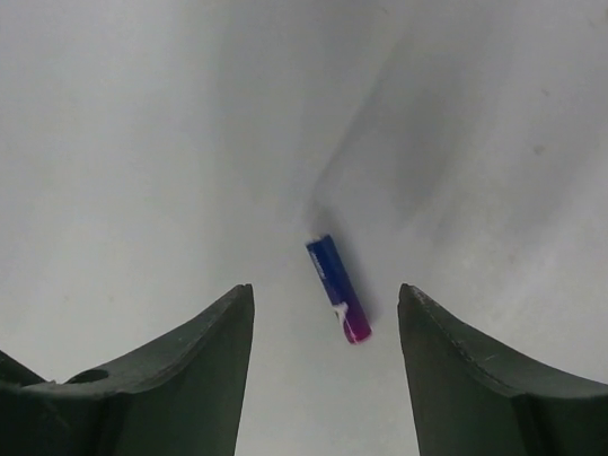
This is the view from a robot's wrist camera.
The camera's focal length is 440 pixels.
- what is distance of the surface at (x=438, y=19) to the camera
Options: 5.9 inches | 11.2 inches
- 5.9 inches
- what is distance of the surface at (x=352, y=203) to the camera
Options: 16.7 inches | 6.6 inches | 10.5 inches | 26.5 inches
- 6.6 inches
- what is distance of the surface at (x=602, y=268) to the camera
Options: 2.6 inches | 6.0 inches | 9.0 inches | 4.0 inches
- 6.0 inches
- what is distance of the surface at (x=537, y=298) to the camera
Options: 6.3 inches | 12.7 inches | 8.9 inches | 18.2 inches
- 6.3 inches
